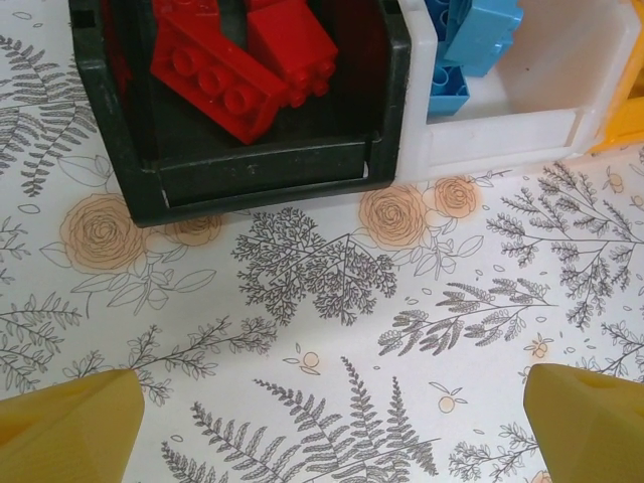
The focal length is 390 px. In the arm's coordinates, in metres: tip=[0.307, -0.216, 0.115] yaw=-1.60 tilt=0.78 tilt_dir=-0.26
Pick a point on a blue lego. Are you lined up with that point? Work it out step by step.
Blue lego: at (450, 93)
Where the gripper would land if lowered straight down: (286, 375)
Offset right in the picture ≈ 0.089 m
Offset up in the picture ≈ 0.152 m
Picture right, in the arm's axes = (cos(yaw), sin(yaw)) = (cos(-1.60), sin(-1.60)) = (-0.029, -1.000)
Picture up, in the arm's axes = (-sin(yaw), cos(yaw)) = (1.000, -0.029)
Move = offset right × picture right + offset up × picture up = 0.089 × (-0.029, -1.000) + 0.152 × (1.000, -0.029) = (0.149, -0.093) m
Goal = tip + move = (0.307, -0.216) + (0.149, -0.093) = (0.456, -0.309) m
Length of the move = √(0.149² + (-0.093)²) = 0.176 m
Lined up (within 0.02 m)? 0.176 ≥ 0.02, so no
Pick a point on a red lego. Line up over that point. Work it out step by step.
Red lego: at (197, 62)
Where the gripper would land if lowered straight down: (286, 375)
Offset right in the picture ≈ -0.048 m
Offset up in the picture ≈ 0.144 m
Picture right, in the arm's axes = (cos(yaw), sin(yaw)) = (cos(-1.60), sin(-1.60)) = (-0.029, -1.000)
Picture up, in the arm's axes = (-sin(yaw), cos(yaw)) = (1.000, -0.029)
Move = offset right × picture right + offset up × picture up = -0.048 × (-0.029, -1.000) + 0.144 × (1.000, -0.029) = (0.145, 0.044) m
Goal = tip + move = (0.307, -0.216) + (0.145, 0.044) = (0.452, -0.172) m
Length of the move = √(0.145² + 0.044²) = 0.152 m
Lined up before the move (within 0.02 m)? 0.152 ≥ 0.02, so no
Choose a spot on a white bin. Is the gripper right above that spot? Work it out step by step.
White bin: at (565, 85)
Where the gripper would land if lowered straight down: (286, 375)
Offset right in the picture ≈ 0.148 m
Offset up in the picture ≈ 0.151 m
Picture right, in the arm's axes = (cos(yaw), sin(yaw)) = (cos(-1.60), sin(-1.60)) = (-0.029, -1.000)
Picture up, in the arm's axes = (-sin(yaw), cos(yaw)) = (1.000, -0.029)
Move = offset right × picture right + offset up × picture up = 0.148 × (-0.029, -1.000) + 0.151 × (1.000, -0.029) = (0.147, -0.152) m
Goal = tip + move = (0.307, -0.216) + (0.147, -0.152) = (0.454, -0.368) m
Length of the move = √(0.147² + (-0.152)²) = 0.211 m
Lined up (within 0.02 m)? 0.211 ≥ 0.02, so no
